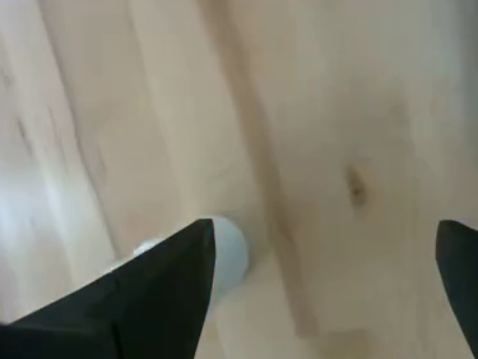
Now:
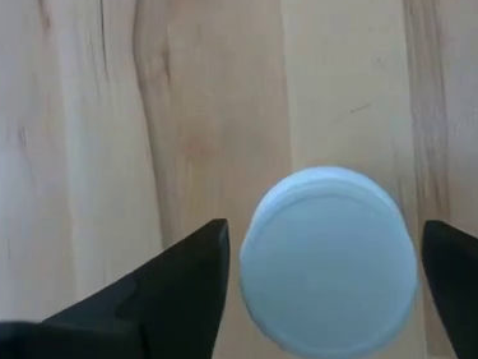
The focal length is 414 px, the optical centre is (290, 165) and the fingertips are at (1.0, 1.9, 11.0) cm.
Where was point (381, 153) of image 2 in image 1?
[239, 201]
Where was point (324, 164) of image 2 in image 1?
[205, 214]
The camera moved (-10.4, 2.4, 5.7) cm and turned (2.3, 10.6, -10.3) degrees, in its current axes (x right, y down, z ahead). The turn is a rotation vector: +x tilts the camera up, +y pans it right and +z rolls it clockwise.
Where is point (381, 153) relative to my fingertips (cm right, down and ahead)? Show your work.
Match in image 1: (239, 201)
Lens distortion: small
With the camera's turn undone = (239, 201) rotated by (-2.3, -10.6, 10.3) degrees = (151, 202)
Parallax in x = 151 - 381 = -230 px
Pixels from centre = 151 - 290 = -139 px
Depth = (focal length * move right - pixels from centre * move ahead) / parallax = (414 * (-10.4) - (-139) * 5.7) / (-230) = (-4305.6 - (-792.3)) / (-230) = -3513.3 / (-230) = 15.3 cm
Right of the camera = (x - centre x) * depth / focal length = (381 - 290) * 15.3 / 414 = 3.4 cm
Down from the camera = (y - centre y) * depth / focal length = (153 - 165) * 15.3 / 414 = -0.4 cm
Offset = (right, down, depth) - fingertips = (3.4, -0.4, 15.3) - (1.0, 1.9, 11.0) = (2.4, -2.3, 4.3) cm
Between the fingers? no
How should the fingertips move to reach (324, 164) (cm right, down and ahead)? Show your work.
Match in image 1: (205, 214)
Lens distortion: small
With the camera's turn undone = (205, 214) rotated by (-2.3, -10.6, 10.3) degrees = (111, 210)
Parallax in x = 111 - 324 = -213 px
Pixels from centre = 111 - 290 = -179 px
Depth = (focal length * move right - pixels from centre * move ahead) / parallax = (414 * (-10.4) - (-179) * 5.7) / (-213) = (-4305.6 - (-1020.3)) / (-213) = -3285.3 / (-213) = 15.4 cm
Right of the camera = (x - centre x) * depth / focal length = (324 - 290) * 15.4 / 414 = 1.3 cm
Down from the camera = (y - centre y) * depth / focal length = (164 - 165) * 15.4 / 414 = 0.0 cm
Offset = (right, down, depth) - fingertips = (1.3, 0.0, 15.4) - (1.0, 1.9, 11.0) = (0.3, -1.9, 4.4) cm
Between the fingers? no
